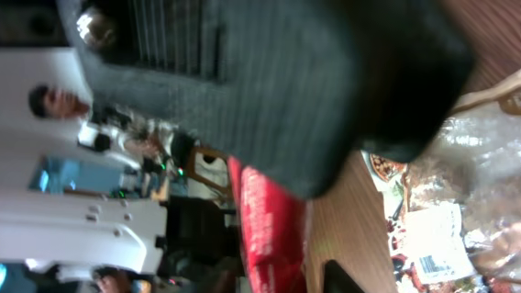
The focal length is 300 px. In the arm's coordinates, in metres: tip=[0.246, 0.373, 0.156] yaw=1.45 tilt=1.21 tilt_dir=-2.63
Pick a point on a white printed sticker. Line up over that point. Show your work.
White printed sticker: at (435, 247)
Where the gripper would land: (502, 284)
Gap right in the picture ≈ -0.030 m
Gap up in the picture ≈ 0.024 m
Picture right, in the arm's axes = (cos(yaw), sin(yaw)) = (cos(1.45), sin(1.45)) = (0.121, 0.993)
Picture up, in the arm's axes = (-sin(yaw), cos(yaw)) = (-0.993, 0.121)
Move = gap right · picture right + gap up · picture up = -0.030 · (0.121, 0.993) + 0.024 · (-0.993, 0.121) = (-0.027, -0.027) m
Goal = tip + move = (0.246, 0.373) + (-0.027, -0.027) = (0.219, 0.346) m
Length of the move = √((-0.027)² + (-0.027)²) = 0.038 m
Already lined up (within 0.02 m)? 0.038 ≥ 0.02, so no
